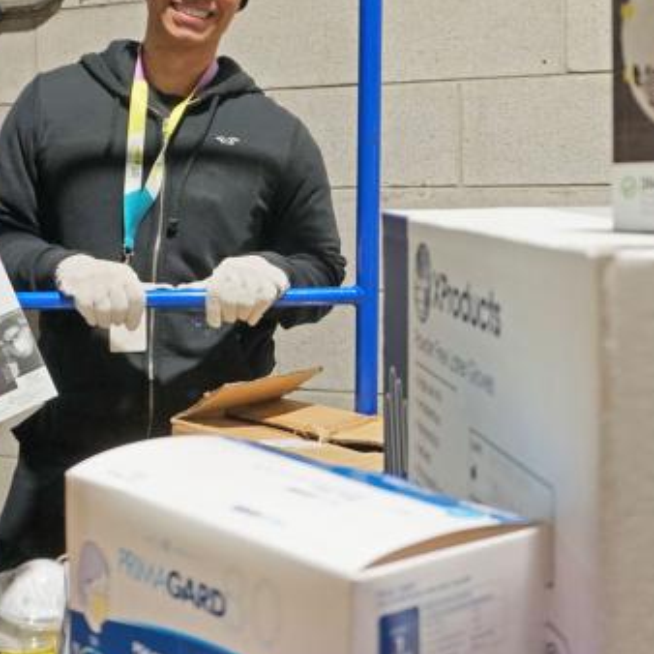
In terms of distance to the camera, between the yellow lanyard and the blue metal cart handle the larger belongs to the yellow lanyard.
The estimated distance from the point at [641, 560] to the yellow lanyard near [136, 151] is 4 feet.
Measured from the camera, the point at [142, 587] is 4 feet away.
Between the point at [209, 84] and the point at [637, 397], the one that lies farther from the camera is the point at [209, 84].
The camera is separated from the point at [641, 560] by 3 feet.
